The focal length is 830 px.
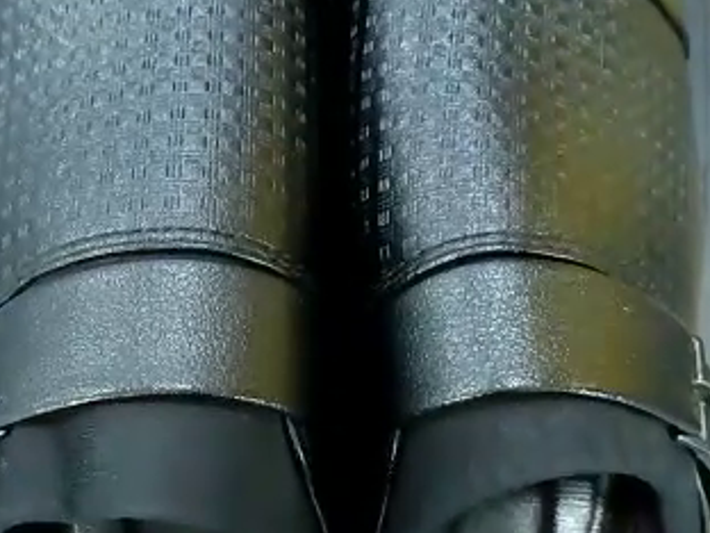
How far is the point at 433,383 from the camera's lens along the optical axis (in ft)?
0.399

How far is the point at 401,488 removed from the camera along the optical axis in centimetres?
12.1

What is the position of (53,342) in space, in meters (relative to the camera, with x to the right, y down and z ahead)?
(-0.045, 0.011, 0.117)

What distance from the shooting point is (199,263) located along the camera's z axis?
0.123 meters

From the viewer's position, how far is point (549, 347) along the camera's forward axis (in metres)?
0.120

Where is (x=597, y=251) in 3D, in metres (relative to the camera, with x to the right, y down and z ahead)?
(0.039, -0.003, 0.131)

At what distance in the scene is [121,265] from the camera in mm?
122

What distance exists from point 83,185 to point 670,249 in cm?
10.1

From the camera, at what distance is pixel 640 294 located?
0.424 feet

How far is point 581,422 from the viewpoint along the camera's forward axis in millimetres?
117

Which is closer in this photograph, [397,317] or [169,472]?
[169,472]

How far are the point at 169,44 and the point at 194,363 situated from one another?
0.056 meters

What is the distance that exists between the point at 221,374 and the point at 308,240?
3.0 centimetres

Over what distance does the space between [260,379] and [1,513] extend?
0.144 ft

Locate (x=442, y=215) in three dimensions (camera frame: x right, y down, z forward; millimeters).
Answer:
(14, -8, 132)

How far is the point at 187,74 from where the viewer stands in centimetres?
13.5

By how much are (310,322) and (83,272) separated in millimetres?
37

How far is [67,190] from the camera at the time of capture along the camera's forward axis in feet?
0.422
